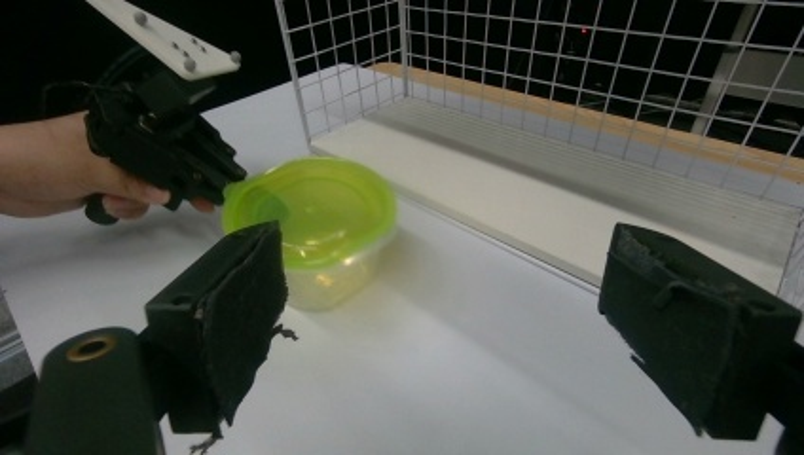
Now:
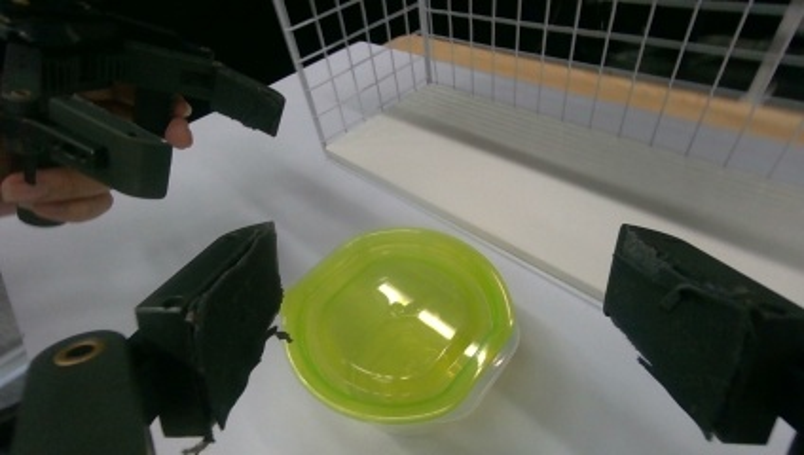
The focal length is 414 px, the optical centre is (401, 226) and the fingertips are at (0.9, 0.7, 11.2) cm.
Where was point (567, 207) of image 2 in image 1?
[529, 195]
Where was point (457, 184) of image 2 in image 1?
[430, 175]
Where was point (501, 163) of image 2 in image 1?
[469, 160]
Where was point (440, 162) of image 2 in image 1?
[415, 157]
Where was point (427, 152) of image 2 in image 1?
[403, 149]
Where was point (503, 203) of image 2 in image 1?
[471, 190]
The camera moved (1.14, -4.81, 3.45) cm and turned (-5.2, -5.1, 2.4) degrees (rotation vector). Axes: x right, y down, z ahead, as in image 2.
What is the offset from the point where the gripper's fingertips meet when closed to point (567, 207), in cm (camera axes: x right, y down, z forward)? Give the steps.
Match in image 1: (529, 195)
Lens distortion: small
Without the rotation = (529, 195) rotated by (5.2, 5.1, -2.4) degrees = (570, 149)
Disparity in y = 149 - 207 = -58 px
Pixels from centre = 149 - 226 = -77 px
Depth = (focal length * move down - pixels from centre * move ahead) / disparity = (414 * (-4.81) - (-77) * 3.45) / (-58) = (-1991.34 - (-265.65)) / (-58) = -1725.69 / (-58) = 29.8 cm
Right of the camera = (x - centre x) * depth / focal length = (567 - 401) * 29.8 / 414 = 11.9 cm
Down from the camera = (y - centre y) * depth / focal length = (207 - 226) * 29.8 / 414 = -1.4 cm
Offset = (right, down, depth) - fingertips = (11.9, -1.4, 29.8) - (0.9, 0.7, 11.2) = (11.0, -2.1, 18.6) cm
Is that point where the fingertips would close? no
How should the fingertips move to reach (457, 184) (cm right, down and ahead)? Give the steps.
Match in image 1: (430, 175)
Lens distortion: small
Without the rotation = (430, 175) rotated by (5.2, 5.1, -2.4) degrees = (465, 134)
Disparity in y = 134 - 184 = -50 px
Pixels from centre = 134 - 226 = -92 px
Depth = (focal length * move down - pixels from centre * move ahead) / disparity = (414 * (-4.81) - (-92) * 3.45) / (-50) = (-1991.34 - (-317.4)) / (-50) = -1673.94 / (-50) = 33.5 cm
Right of the camera = (x - centre x) * depth / focal length = (457 - 401) * 33.5 / 414 = 4.5 cm
Down from the camera = (y - centre y) * depth / focal length = (184 - 226) * 33.5 / 414 = -3.4 cm
Offset = (right, down, depth) - fingertips = (4.5, -3.4, 33.5) - (0.9, 0.7, 11.2) = (3.6, -4.1, 22.3) cm
Is that point where the fingertips would close? no
